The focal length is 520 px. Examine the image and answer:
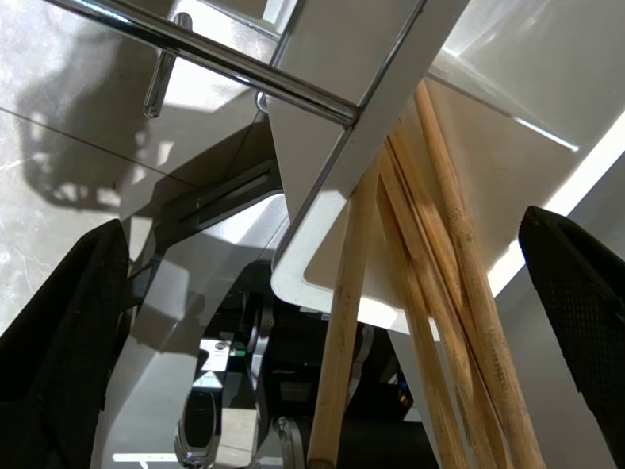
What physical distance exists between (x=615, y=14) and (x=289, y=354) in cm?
62.7

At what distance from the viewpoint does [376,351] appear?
29.11 inches

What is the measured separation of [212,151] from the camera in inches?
29.65

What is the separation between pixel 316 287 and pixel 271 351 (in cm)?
58.0

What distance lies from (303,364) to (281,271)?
2.006 ft

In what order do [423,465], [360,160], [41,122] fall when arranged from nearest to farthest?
[360,160] → [423,465] → [41,122]

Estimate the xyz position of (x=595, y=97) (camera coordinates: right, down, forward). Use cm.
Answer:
(8.3, -4.0, 15.8)

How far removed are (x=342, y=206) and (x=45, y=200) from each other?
0.73 m

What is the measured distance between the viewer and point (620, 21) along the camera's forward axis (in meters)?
0.16

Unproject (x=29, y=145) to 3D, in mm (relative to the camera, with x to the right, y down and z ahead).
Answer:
(-398, -125, 696)

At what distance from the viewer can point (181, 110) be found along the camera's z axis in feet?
2.34

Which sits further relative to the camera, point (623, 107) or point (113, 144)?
point (113, 144)

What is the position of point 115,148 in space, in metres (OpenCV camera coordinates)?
(-0.285, -0.124, 0.723)

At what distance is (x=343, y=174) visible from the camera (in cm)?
14.2

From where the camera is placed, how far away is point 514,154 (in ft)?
0.57

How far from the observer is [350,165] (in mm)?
141

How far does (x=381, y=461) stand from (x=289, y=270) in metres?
0.36

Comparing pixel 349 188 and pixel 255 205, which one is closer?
pixel 349 188

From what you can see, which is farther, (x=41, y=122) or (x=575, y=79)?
(x=41, y=122)

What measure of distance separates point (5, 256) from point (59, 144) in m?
0.23

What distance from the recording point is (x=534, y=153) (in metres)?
0.17

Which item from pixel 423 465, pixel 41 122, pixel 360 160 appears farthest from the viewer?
pixel 41 122

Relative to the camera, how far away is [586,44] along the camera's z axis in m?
0.17
